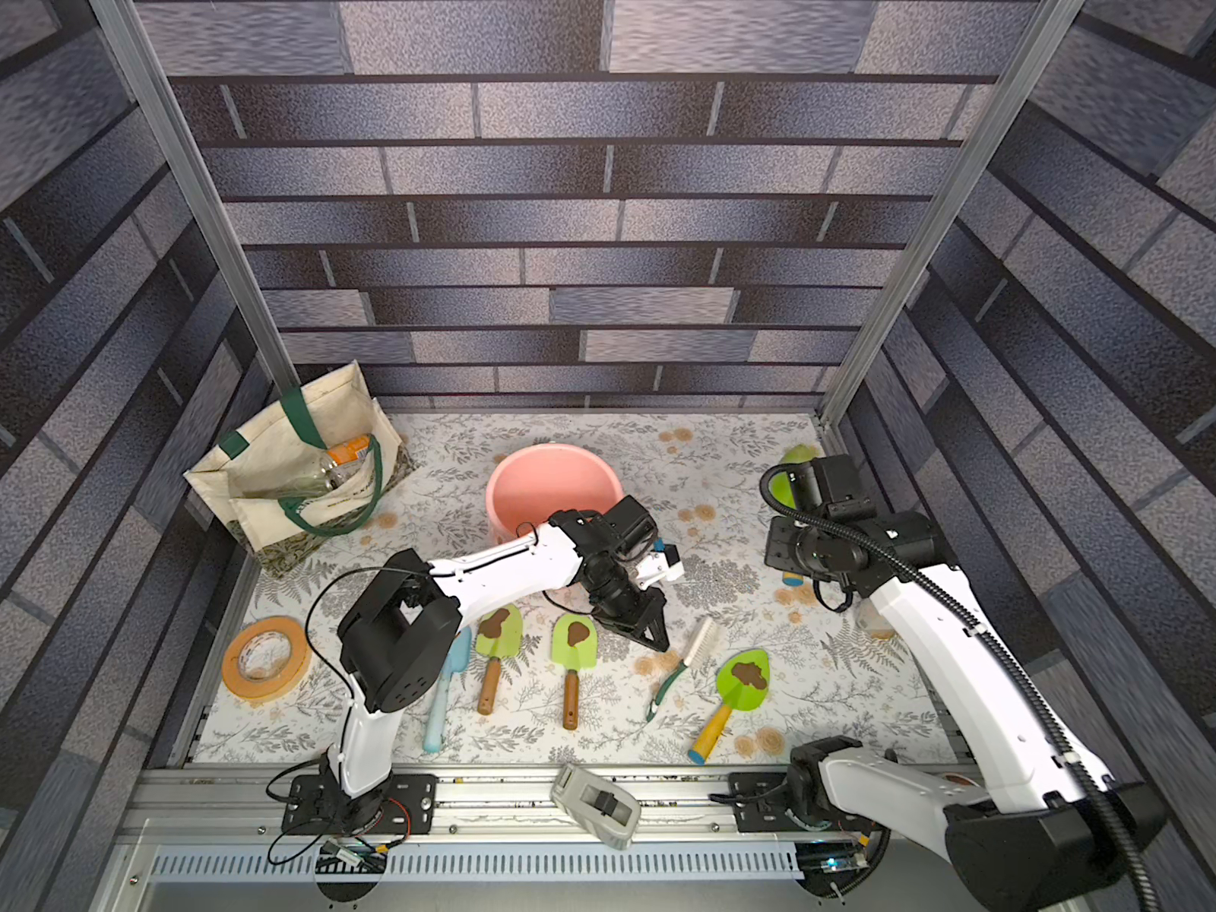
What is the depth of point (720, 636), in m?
0.908
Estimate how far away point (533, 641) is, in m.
0.907
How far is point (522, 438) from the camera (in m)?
1.197
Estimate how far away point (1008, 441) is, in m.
0.790
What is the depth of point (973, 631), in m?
0.447
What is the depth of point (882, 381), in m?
1.098
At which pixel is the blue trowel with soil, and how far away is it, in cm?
(440, 697), 83.8 cm
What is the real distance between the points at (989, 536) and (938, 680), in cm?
50.7
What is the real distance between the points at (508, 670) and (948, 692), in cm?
59.1
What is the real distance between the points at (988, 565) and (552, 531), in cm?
69.2
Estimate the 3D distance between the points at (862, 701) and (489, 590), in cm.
67.5
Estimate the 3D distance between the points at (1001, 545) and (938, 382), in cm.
28.7
